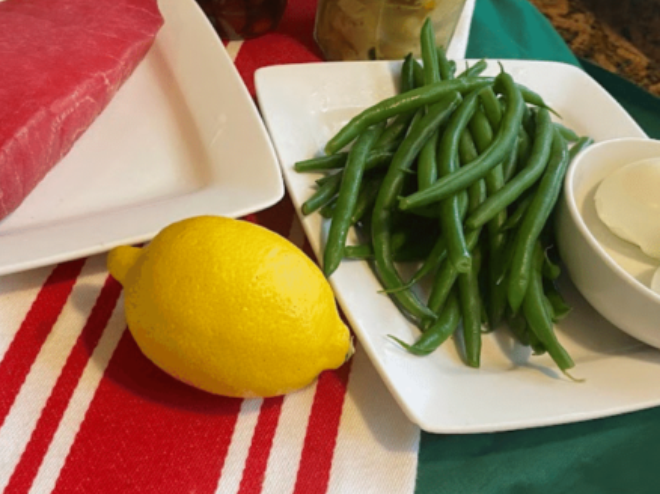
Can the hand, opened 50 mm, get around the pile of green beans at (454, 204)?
No
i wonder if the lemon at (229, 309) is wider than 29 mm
Yes
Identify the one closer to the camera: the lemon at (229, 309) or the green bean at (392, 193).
The lemon
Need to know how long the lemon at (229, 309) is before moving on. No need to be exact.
93 mm
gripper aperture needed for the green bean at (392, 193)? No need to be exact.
8 mm
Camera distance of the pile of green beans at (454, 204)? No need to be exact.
500 mm
